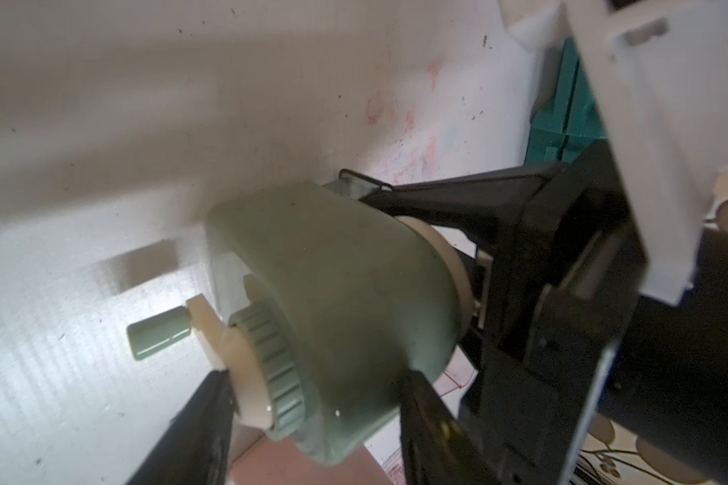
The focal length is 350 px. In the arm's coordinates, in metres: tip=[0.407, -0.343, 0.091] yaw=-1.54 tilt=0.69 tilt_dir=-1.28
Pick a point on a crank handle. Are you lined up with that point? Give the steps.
Crank handle: pixel (156, 330)
Where the gripper would land if lowered vertically: (316, 389)
Offset right in the image: about -0.027 m
Offset up in the image: about 0.001 m
Image right, in the arm's axes = (cos(yaw), sin(yaw)) = (cos(-1.54), sin(-1.54)) = (0.031, -1.000)
Image up, in the arm's axes = (-sin(yaw), cos(yaw)) = (1.000, 0.031)
Move = offset right * image right + offset up * image up = -0.027 * (0.031, -1.000) + 0.001 * (1.000, 0.031) = (0.000, 0.027) m
New position = tip + move = (0.407, -0.343) + (0.000, 0.027) = (0.407, -0.316) m
Distance to move = sqrt(0.000^2 + 0.027^2) = 0.027 m
Lined up (within 0.02 m)? 0.027 >= 0.02, so no
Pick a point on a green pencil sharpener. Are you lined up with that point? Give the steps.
Green pencil sharpener: pixel (330, 314)
Where the gripper would land if lowered vertically: (316, 389)
Offset right in the image: about 0.004 m
Offset up in the image: about 0.021 m
Image right, in the arm's axes = (cos(yaw), sin(yaw)) = (cos(-1.54), sin(-1.54)) = (0.031, -1.000)
Image up, in the arm's axes = (-sin(yaw), cos(yaw)) = (1.000, 0.031)
Move = offset right * image right + offset up * image up = 0.004 * (0.031, -1.000) + 0.021 * (1.000, 0.031) = (0.021, -0.003) m
New position = tip + move = (0.407, -0.343) + (0.021, -0.003) = (0.428, -0.346) m
Distance to move = sqrt(0.021^2 + (-0.003)^2) = 0.021 m
Lined up (within 0.02 m)? 0.021 >= 0.02, so no
